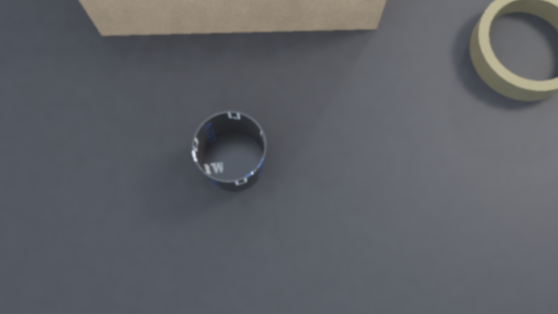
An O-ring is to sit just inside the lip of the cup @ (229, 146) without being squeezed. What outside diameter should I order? 5.2 cm.
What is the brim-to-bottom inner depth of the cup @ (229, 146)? 4.4 cm.
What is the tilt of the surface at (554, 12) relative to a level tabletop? 90 degrees.
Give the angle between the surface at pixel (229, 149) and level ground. 0 degrees.
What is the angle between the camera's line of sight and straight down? 15 degrees.
